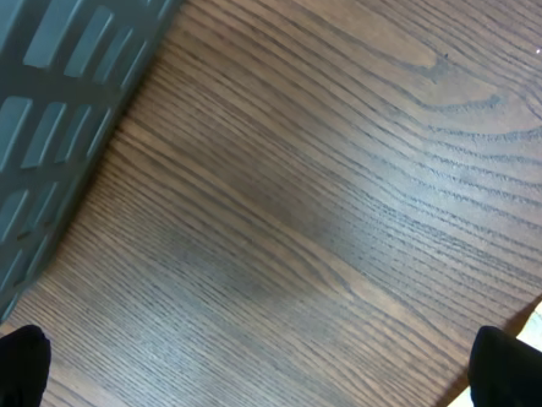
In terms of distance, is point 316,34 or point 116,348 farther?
point 116,348

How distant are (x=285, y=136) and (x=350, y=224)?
0.063 m

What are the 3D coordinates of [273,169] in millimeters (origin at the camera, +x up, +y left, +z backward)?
(19, -1, -232)

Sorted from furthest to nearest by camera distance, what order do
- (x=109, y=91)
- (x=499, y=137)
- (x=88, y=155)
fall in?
(x=499, y=137)
(x=88, y=155)
(x=109, y=91)

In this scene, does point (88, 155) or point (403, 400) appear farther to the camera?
point (403, 400)

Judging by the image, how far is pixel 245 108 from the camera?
0.229m

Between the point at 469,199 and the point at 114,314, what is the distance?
0.738 feet

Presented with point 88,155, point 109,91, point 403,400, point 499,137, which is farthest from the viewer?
point 403,400

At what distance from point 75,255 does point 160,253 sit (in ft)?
0.186

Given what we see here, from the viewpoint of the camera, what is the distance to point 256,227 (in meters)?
0.237

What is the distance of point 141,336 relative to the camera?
0.250 metres

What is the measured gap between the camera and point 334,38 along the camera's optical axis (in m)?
0.221

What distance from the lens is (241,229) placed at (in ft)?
0.779

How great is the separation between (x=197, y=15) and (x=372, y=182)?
0.137 metres

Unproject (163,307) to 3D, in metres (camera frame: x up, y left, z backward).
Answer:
(-0.065, 0.068, -0.247)

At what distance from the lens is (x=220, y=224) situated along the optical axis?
0.780 feet

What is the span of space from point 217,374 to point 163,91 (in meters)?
0.178

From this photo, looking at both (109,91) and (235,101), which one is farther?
(235,101)

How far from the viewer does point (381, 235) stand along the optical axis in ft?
0.762

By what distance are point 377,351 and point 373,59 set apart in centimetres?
16.9

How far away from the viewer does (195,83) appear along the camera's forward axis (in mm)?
229

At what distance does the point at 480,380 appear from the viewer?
0.090m

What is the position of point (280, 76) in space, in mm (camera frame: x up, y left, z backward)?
(71, -5, -225)
